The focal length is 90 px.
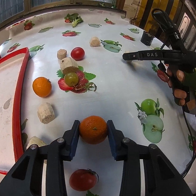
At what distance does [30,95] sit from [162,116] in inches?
10.66

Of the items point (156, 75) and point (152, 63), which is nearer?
point (156, 75)

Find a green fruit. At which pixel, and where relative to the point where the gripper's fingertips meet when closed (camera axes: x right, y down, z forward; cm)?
[71, 78], offset (-3.7, -6.8, 2.1)

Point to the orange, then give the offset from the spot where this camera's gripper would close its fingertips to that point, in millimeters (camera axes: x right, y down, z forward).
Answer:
(93, 129), offset (3, -1, -32)

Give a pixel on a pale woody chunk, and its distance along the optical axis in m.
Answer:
[46,113], 0.110 m

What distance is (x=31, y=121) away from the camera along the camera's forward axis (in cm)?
12.0

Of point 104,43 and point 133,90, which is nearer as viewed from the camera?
point 133,90

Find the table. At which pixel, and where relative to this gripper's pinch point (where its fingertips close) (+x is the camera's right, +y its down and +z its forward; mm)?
[113, 93], offset (35, -44, 42)

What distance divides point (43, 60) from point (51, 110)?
158 millimetres

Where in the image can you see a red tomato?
[82,179]

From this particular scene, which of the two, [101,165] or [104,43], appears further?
[104,43]

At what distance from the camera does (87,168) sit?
0.330 feet

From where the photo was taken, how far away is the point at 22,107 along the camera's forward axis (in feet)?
0.415

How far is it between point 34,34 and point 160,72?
571 mm

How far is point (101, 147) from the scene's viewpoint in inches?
4.74

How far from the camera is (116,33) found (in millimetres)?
367

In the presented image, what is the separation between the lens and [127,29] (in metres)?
0.456

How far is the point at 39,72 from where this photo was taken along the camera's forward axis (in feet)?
0.565

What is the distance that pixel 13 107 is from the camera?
97 mm

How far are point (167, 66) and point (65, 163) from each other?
454 millimetres

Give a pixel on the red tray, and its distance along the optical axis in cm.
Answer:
(17, 96), 11.4 cm

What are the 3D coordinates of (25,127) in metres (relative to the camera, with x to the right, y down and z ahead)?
(-0.117, 0.048, 0.112)

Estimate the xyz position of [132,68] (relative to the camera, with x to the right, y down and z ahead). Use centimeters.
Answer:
(9.2, -7.8, 22.5)
